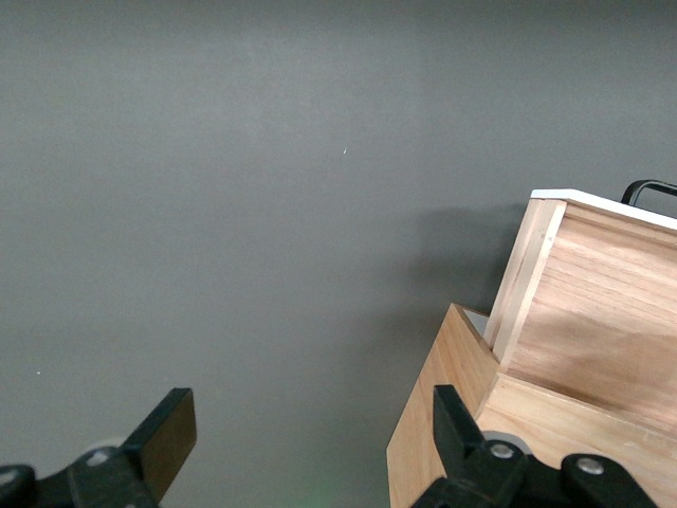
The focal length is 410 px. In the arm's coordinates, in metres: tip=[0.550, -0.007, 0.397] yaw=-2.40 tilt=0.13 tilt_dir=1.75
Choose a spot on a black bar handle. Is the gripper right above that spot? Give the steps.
Black bar handle: at (630, 195)
Going straight down, the gripper lands at: (354, 246)
Offset right in the image: about 0.272 m
Offset up in the image: about 0.070 m
Image right, in the arm's axes = (cos(yaw), sin(yaw)) = (cos(-2.40), sin(-2.40)) = (-0.737, -0.675)
Image up, in the arm's axes = (-sin(yaw), cos(yaw)) = (0.675, -0.737)
Move = offset right * image right + offset up * image up = 0.272 * (-0.737, -0.675) + 0.070 * (0.675, -0.737) = (-0.153, -0.235) m
Goal = tip + move = (0.550, -0.007) + (-0.153, -0.235) = (0.397, -0.242) m
Length of the move = sqrt((-0.153)^2 + (-0.235)^2) = 0.280 m
Lined up (within 0.02 m)? 0.280 >= 0.02, so no
